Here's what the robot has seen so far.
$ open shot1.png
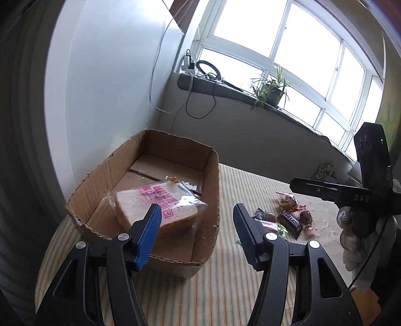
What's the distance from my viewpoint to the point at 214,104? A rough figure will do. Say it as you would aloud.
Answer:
Seventy centimetres
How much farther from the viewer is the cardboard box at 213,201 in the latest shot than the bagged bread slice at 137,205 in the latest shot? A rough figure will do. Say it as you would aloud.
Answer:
Four centimetres
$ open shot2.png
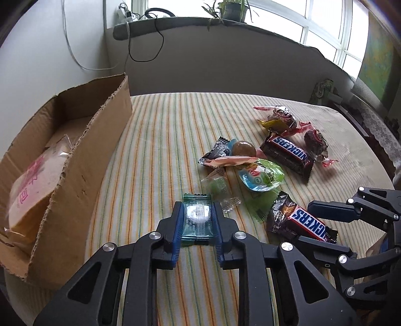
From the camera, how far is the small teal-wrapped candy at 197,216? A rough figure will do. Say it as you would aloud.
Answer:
Twelve centimetres
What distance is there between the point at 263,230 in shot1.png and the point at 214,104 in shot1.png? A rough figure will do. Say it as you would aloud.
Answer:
Seventy-one centimetres
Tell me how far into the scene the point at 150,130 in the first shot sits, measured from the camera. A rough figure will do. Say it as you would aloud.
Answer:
Thirty-three centimetres
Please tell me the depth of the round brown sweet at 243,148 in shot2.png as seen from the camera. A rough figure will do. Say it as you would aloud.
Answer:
Sixteen centimetres
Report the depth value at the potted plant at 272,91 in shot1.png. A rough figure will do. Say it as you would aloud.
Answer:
Sixty-six centimetres
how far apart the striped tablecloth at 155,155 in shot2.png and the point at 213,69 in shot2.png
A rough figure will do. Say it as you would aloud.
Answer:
Fifty-eight centimetres
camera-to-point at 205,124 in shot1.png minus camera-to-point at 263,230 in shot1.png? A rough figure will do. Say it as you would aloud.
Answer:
Sixty-seven centimetres
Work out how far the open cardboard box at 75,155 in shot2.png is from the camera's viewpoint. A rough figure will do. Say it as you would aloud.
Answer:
Eight centimetres
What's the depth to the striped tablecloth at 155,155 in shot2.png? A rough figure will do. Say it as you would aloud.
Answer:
Sixteen centimetres
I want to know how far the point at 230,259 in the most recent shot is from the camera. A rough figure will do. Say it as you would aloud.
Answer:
Seven centimetres
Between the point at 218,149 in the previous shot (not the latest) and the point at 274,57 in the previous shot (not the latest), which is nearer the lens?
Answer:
The point at 218,149 in the previous shot (not the latest)
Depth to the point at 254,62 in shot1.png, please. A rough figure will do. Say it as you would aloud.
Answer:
One hundred fifteen centimetres
